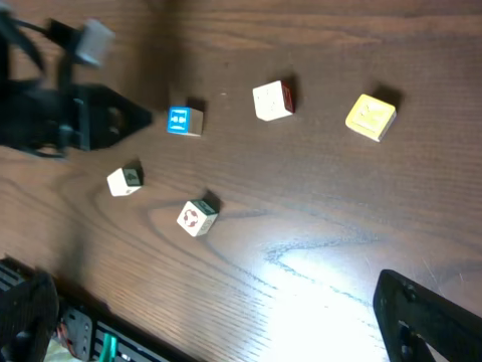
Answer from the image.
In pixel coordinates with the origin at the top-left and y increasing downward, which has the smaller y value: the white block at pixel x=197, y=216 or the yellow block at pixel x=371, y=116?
the yellow block
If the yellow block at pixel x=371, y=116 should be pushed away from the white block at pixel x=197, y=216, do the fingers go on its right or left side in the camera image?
left
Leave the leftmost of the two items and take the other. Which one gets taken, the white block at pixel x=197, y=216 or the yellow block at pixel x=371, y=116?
the yellow block
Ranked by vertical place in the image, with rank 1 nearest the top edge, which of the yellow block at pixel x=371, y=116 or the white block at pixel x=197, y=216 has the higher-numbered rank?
the white block
